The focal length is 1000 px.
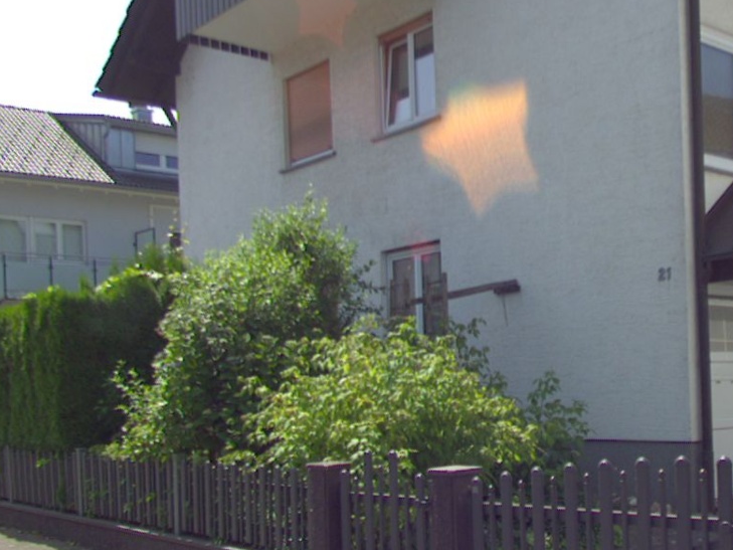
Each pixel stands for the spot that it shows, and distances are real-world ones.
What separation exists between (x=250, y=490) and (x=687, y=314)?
446cm

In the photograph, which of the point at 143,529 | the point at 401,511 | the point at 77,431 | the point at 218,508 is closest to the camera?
the point at 401,511

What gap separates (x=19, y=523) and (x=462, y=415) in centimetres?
619

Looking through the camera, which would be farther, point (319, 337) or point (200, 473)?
point (319, 337)

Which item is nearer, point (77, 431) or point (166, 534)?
point (166, 534)

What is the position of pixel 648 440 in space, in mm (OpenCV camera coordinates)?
(2755, 1560, 9484)

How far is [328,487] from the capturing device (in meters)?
6.61

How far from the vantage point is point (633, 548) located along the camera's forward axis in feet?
25.7

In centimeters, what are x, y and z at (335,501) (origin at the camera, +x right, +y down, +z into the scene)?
(-20, 146, 663)

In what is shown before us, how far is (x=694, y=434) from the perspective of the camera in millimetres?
9150

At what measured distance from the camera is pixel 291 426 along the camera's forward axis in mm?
7235

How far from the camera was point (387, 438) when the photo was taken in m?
6.97

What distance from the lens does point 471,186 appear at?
1180 centimetres

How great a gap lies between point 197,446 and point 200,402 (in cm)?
38

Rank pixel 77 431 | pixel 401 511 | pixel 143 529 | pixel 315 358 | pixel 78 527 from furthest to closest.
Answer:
pixel 77 431 → pixel 78 527 → pixel 143 529 → pixel 315 358 → pixel 401 511

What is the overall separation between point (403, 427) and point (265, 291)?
2449 millimetres

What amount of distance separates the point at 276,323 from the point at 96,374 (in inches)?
107

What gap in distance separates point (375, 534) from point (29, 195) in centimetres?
2407

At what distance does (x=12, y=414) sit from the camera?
11.8 m

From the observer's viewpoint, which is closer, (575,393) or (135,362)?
(575,393)

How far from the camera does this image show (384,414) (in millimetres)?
7073

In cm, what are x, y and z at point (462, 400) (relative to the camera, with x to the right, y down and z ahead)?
(74, 95, 770)

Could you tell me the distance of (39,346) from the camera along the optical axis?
1099 centimetres
